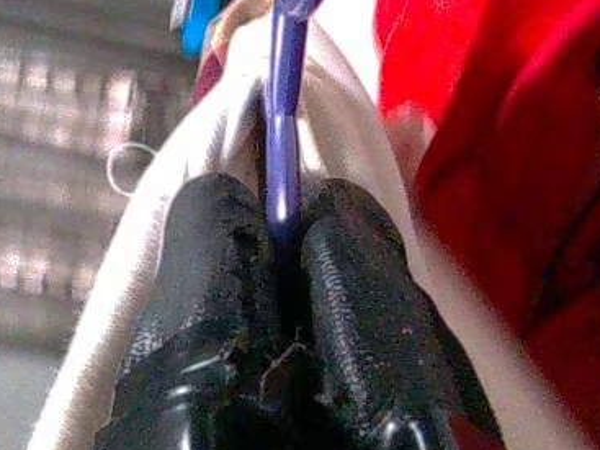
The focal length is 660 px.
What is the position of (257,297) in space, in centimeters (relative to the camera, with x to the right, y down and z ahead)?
(-0.4, 0.7, 6.7)

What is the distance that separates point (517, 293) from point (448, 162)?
0.133 ft

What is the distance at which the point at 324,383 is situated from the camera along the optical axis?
0.064m

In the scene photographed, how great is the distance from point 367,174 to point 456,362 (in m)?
0.048

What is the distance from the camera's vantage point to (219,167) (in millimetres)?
97

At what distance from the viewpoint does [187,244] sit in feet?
0.239

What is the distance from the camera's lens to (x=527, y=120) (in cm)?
18.9

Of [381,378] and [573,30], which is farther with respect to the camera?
[573,30]

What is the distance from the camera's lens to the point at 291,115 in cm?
9.5

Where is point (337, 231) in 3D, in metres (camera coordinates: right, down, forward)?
(0.004, 0.001, 0.078)

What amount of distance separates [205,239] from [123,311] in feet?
0.086

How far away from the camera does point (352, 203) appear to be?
0.086m

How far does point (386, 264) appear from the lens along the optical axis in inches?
2.89

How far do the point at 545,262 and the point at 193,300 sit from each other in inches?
6.20

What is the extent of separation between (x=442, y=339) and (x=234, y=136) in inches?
1.90

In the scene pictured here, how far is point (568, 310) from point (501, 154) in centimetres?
4.6

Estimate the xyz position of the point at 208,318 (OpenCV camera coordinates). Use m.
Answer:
(-0.009, 0.009, 0.062)

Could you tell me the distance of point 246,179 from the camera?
0.099 metres

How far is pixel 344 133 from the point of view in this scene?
0.364ft
